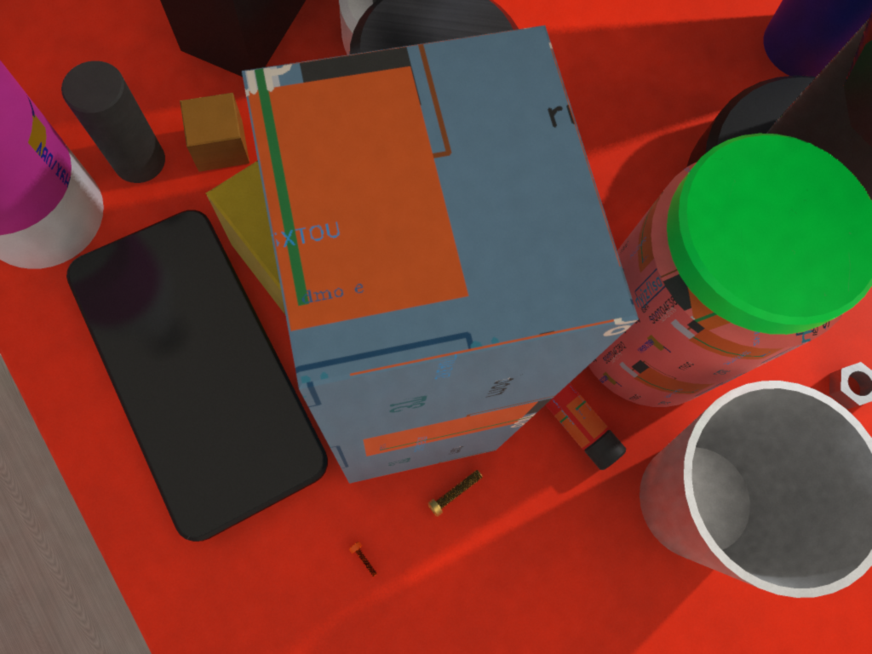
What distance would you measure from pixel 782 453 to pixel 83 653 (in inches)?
34.30

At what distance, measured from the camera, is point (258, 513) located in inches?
13.20

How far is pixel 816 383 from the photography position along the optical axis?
371mm

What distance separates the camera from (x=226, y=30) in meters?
0.364

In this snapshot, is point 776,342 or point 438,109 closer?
point 438,109

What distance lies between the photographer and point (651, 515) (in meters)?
0.330

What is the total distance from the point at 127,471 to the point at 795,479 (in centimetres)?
29.6

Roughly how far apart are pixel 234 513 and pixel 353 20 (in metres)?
0.248

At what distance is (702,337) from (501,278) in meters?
0.136

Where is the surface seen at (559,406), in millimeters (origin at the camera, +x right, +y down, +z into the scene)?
(57, 37, 345)

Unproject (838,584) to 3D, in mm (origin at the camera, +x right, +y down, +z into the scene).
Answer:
(142, 91, 261)

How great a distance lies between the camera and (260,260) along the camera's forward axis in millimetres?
309

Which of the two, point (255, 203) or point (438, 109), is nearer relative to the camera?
point (438, 109)

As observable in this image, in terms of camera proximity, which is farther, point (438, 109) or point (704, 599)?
point (704, 599)

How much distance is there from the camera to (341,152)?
0.158 metres

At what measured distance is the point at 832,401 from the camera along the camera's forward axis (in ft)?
0.920

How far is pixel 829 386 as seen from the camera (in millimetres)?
370
